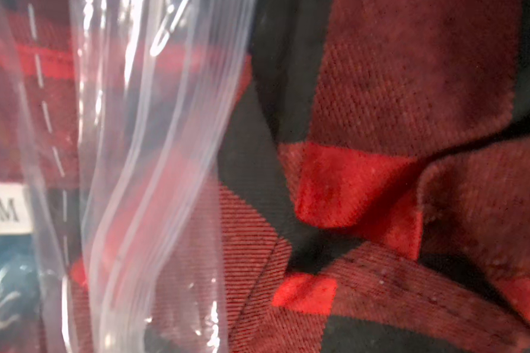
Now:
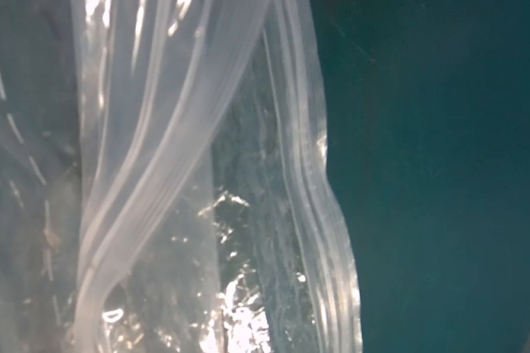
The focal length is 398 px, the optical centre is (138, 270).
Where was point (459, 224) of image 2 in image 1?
hidden
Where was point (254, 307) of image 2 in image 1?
hidden
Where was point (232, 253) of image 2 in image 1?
hidden
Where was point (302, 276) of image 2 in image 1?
hidden
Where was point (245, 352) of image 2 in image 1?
hidden
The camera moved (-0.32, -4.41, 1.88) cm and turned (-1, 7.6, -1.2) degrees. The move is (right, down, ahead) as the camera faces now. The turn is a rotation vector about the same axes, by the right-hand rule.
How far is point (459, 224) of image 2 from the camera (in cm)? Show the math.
Same point in image 1: hidden, so can't triangulate
Depth by eye: about 23.2 cm
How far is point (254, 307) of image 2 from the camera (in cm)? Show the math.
Same point in image 1: hidden, so can't triangulate
Depth by eye: about 11.9 cm
